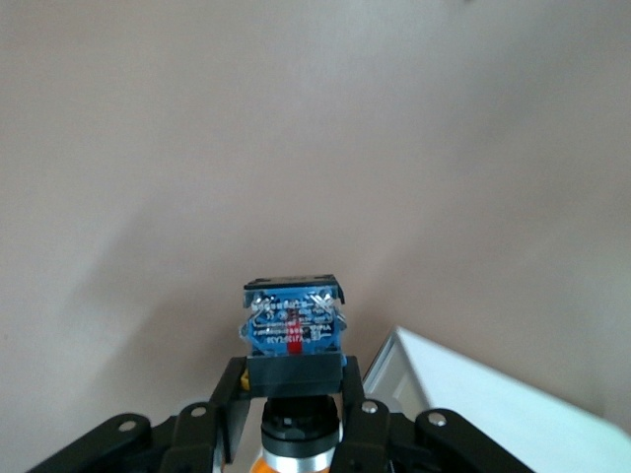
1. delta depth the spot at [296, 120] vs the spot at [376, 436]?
0.343 m
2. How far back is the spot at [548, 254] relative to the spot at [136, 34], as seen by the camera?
0.069 m
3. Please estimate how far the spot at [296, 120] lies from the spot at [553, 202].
0.332 m
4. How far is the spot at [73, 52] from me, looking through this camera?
0.421 m
